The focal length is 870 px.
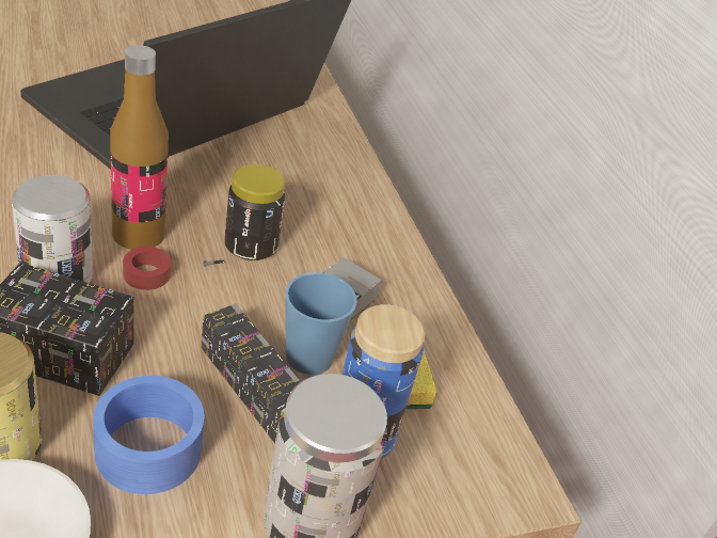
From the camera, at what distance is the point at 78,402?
0.81 m

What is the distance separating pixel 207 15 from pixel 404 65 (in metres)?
0.35

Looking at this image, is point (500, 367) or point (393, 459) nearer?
point (393, 459)

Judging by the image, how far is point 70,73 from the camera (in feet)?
4.11

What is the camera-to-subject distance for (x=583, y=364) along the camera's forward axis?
1075mm

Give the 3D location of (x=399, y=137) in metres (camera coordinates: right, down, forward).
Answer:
(0.073, -0.235, 1.561)

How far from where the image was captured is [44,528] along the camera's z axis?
27.84 inches

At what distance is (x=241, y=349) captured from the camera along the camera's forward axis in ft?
2.74

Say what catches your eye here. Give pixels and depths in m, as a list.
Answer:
- box (63, 325): 0.793 m

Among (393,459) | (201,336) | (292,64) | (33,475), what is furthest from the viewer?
(292,64)

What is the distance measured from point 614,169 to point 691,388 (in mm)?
257

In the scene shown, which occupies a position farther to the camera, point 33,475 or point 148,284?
point 148,284

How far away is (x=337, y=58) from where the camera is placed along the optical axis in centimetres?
184.0

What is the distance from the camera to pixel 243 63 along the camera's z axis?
3.576ft

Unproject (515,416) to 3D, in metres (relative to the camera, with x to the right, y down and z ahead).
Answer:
(0.161, 0.151, 0.893)

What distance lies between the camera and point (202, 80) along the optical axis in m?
1.05

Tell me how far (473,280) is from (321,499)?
716mm

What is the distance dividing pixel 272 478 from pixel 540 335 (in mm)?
565
